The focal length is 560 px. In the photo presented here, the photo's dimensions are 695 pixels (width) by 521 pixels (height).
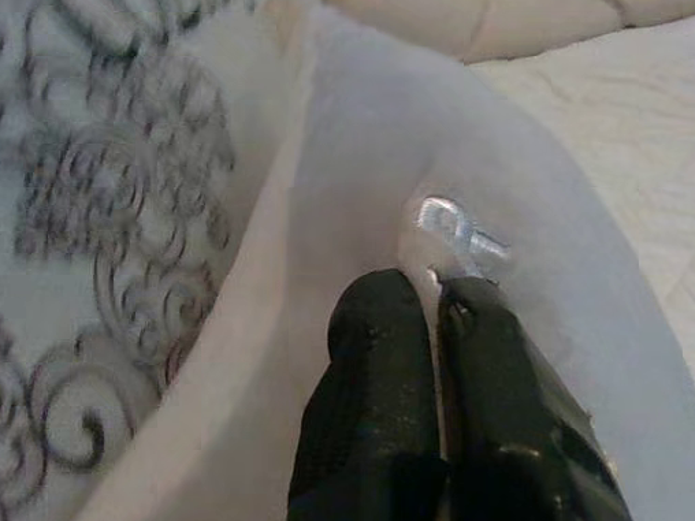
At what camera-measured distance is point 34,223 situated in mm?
149

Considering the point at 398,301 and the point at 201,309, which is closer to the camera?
the point at 398,301

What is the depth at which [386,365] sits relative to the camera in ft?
0.22

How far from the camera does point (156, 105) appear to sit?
8.95 inches

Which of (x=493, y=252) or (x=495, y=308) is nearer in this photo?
(x=495, y=308)

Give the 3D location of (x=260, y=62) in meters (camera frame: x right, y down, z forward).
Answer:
(-0.061, -0.140, 0.398)

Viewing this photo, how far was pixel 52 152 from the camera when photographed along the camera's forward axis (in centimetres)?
16.3

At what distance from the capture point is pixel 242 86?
33.8 cm

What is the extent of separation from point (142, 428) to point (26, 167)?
77 millimetres

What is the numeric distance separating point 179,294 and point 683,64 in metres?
0.85

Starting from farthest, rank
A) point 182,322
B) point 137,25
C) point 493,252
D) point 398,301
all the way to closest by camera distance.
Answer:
1. point 137,25
2. point 182,322
3. point 493,252
4. point 398,301

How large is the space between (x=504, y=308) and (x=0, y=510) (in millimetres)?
108

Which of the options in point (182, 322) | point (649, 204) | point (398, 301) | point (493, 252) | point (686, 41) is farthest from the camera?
point (686, 41)

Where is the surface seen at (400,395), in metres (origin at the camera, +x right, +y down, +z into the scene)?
(0.006, 0.015, 0.063)

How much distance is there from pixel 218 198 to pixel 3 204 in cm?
11.7

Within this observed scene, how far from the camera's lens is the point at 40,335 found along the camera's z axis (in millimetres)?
139

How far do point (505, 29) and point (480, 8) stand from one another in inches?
2.14

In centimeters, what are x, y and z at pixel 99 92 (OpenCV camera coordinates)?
(-8.4, -5.7, 19.3)

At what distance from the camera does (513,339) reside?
72mm

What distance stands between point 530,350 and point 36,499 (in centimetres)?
11.2

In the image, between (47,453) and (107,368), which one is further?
(107,368)

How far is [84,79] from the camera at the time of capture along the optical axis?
0.19 meters

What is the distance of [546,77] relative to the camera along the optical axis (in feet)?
2.71
